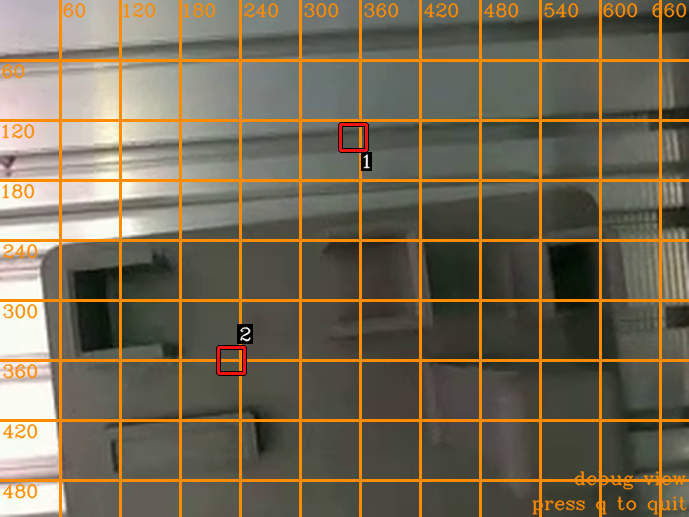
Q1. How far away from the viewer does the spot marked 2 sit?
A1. About 35.2 cm from the camera.

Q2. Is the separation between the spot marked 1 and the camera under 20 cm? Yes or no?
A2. no

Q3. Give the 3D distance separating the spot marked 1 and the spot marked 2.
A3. Somewhere around 10.0 cm.

